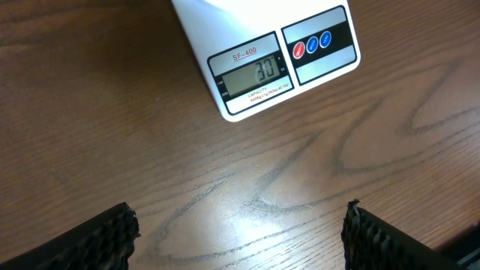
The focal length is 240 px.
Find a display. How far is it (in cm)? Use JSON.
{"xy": [259, 72], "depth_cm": 22.2}
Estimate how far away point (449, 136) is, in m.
0.29
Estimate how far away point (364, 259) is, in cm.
9.1
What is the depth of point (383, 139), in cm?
27.0
